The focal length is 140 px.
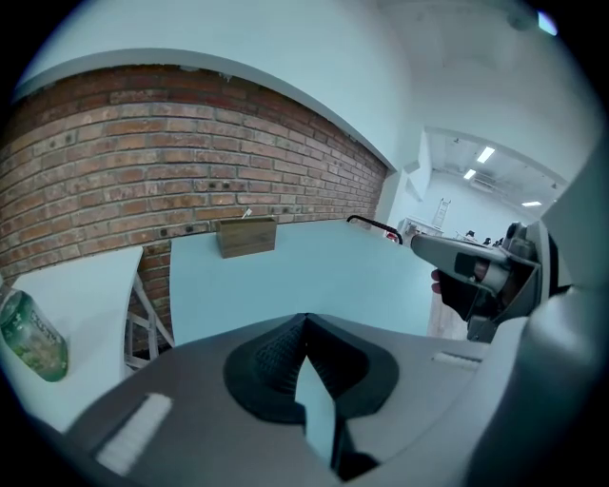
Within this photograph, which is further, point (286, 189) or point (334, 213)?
point (334, 213)

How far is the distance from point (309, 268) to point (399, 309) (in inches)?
11.79

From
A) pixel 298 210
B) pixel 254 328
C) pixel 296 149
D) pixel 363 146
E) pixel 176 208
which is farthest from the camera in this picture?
pixel 363 146

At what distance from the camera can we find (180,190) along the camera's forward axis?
42.3 cm

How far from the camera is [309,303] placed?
0.33 metres

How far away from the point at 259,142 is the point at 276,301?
0.64 meters

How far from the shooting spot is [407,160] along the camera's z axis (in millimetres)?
1331

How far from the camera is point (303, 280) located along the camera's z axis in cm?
40.6

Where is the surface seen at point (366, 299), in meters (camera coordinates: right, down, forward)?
(0.179, 0.160, 0.369)

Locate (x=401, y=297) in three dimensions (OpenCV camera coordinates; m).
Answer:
(0.313, 0.176, 0.390)

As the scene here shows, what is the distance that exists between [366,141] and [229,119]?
900 mm

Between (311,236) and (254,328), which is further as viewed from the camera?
(311,236)

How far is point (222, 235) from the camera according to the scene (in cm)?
38.7

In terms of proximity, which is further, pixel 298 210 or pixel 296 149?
pixel 298 210

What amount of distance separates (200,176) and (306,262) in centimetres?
52.4

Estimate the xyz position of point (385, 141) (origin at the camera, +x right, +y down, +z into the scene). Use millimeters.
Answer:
(731, -899, 1009)

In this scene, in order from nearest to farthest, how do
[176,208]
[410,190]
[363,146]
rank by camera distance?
[176,208] → [363,146] → [410,190]

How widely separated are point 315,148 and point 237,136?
45.5 centimetres

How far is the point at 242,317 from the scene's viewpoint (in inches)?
10.24

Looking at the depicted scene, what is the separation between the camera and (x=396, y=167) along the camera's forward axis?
138.7 centimetres

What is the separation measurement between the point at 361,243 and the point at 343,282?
407mm

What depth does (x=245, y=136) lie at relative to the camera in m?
0.50

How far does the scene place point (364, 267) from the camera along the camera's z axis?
1.729 feet
